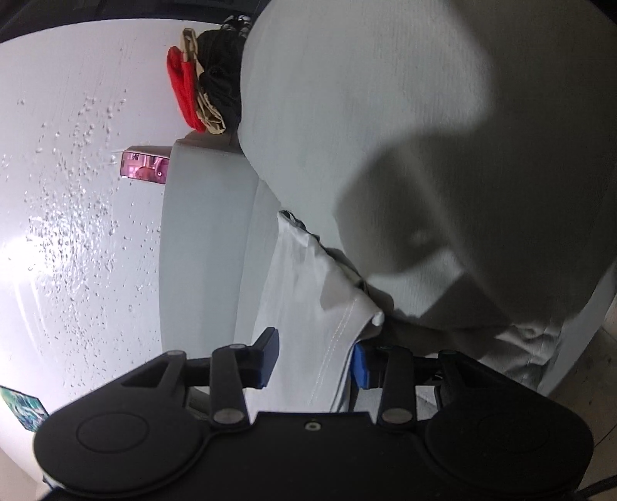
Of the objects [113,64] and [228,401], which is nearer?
[228,401]

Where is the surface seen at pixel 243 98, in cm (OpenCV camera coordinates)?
(-10.8, -25.9, 37.1)

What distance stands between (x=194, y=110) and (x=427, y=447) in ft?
1.93

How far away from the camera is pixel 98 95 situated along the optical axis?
512 mm

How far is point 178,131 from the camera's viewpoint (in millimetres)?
640

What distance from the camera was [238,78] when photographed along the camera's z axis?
0.38m

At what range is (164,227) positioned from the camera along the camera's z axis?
0.66 metres

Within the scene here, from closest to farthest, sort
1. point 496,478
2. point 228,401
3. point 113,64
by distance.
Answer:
1. point 496,478
2. point 228,401
3. point 113,64

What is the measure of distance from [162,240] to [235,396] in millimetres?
724

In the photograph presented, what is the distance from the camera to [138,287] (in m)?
0.81

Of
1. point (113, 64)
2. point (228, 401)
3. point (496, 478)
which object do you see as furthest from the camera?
point (113, 64)

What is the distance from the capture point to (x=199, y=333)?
78.0 cm

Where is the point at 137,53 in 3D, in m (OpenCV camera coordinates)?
(-0.477, -0.582, 0.498)

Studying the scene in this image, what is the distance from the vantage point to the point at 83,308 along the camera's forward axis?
77.8cm

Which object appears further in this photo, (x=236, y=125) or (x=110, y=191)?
(x=110, y=191)

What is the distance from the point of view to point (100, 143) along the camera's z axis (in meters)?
0.58

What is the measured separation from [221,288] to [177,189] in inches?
10.69

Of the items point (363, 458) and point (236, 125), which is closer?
point (363, 458)

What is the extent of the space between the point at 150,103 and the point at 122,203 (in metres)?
0.29

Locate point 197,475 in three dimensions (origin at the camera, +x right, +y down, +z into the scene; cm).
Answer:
(-2.1, 3.7, 3.9)

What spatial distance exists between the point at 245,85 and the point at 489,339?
0.41m

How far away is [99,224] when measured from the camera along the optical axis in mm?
681

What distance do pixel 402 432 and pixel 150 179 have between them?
0.81 m
